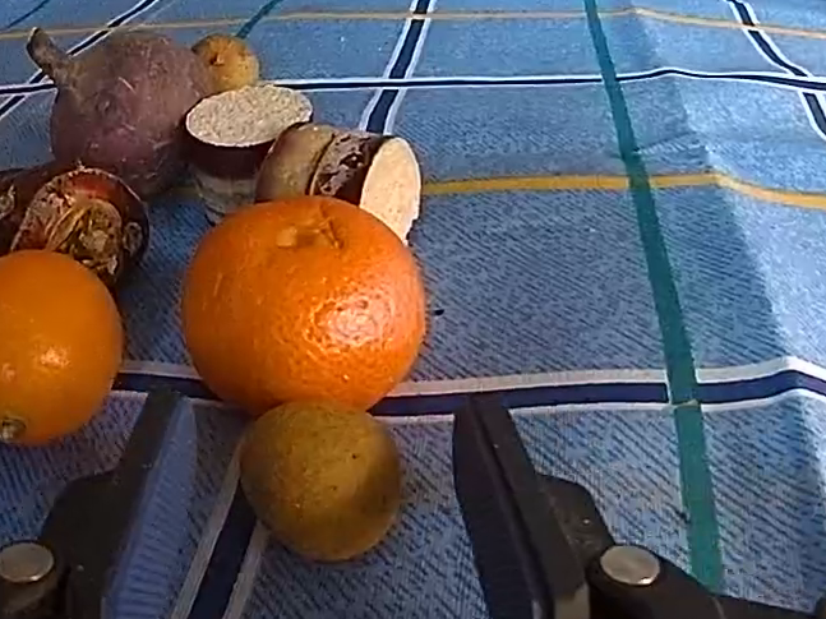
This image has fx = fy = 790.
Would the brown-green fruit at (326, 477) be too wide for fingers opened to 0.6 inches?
Yes.

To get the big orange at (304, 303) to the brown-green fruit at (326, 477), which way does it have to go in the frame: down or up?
Down.

